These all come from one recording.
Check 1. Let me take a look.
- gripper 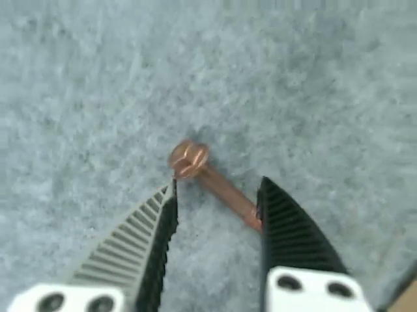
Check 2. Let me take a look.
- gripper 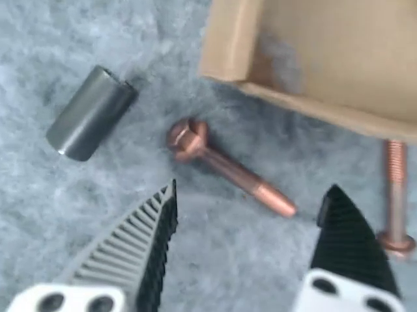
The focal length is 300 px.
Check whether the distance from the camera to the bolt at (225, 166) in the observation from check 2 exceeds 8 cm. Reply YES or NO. YES
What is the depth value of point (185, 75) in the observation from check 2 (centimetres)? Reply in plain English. The camera sees point (185, 75) in the observation from check 2 at a depth of 12.2 cm.
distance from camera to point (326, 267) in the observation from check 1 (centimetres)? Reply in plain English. By my estimate, point (326, 267) in the observation from check 1 is 8.0 cm from the camera.
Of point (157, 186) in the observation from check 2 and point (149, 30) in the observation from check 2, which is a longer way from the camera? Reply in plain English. In terms of distance to the camera, between point (157, 186) in the observation from check 2 and point (149, 30) in the observation from check 2 the larger belongs to point (157, 186) in the observation from check 2.
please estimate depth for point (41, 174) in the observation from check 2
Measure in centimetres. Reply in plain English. The estimated depth of point (41, 174) in the observation from check 2 from the camera is 12.9 cm.
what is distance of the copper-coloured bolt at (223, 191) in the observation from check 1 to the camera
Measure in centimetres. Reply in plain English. The camera sees the copper-coloured bolt at (223, 191) in the observation from check 1 at a depth of 14.2 cm.
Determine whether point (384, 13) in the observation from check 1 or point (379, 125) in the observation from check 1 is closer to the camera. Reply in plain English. Of point (384, 13) in the observation from check 1 and point (379, 125) in the observation from check 1, the shallower in depth is point (384, 13) in the observation from check 1.
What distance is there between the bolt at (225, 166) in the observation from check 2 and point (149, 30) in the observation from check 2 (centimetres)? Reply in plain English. In the real scene, the bolt at (225, 166) in the observation from check 2 and point (149, 30) in the observation from check 2 are separated by 6.4 cm, point to point.
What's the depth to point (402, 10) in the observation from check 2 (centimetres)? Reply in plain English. The camera is separated from point (402, 10) in the observation from check 2 by 12.6 cm.
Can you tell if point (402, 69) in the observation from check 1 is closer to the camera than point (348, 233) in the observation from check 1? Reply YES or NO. YES
